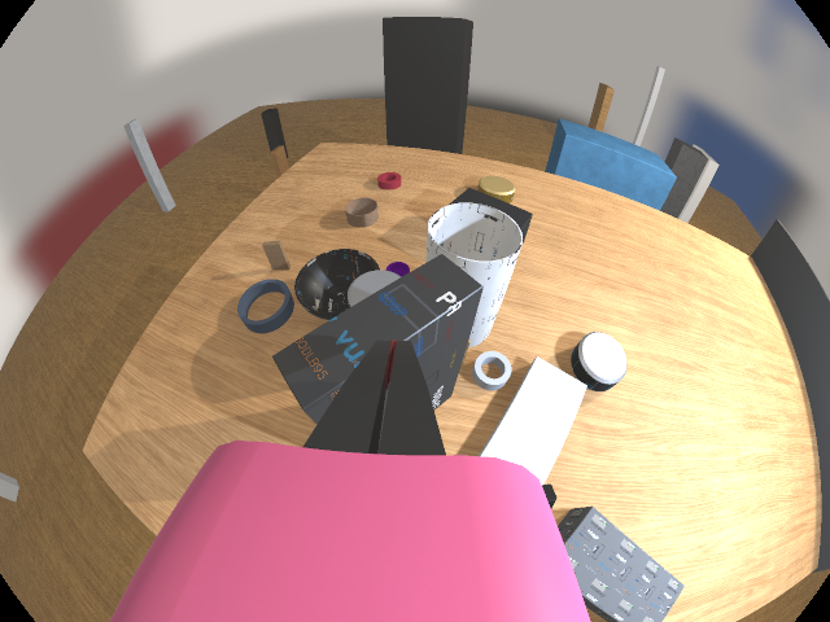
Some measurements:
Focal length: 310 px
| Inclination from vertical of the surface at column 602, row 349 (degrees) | 90 |
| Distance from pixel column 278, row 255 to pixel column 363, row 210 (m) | 0.215 |
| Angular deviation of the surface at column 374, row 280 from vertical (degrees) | 90 |
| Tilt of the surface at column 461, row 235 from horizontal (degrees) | 90 |
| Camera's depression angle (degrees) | 53 |
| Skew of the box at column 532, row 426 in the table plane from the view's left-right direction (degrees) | 54 |
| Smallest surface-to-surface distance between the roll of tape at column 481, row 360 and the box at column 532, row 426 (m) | 0.018 |
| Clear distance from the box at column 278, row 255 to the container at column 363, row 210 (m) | 0.148 |
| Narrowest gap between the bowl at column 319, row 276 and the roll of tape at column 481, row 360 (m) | 0.160 |
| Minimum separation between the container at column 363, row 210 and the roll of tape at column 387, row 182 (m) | 0.086 |
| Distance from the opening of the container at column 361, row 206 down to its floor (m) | 0.027 |
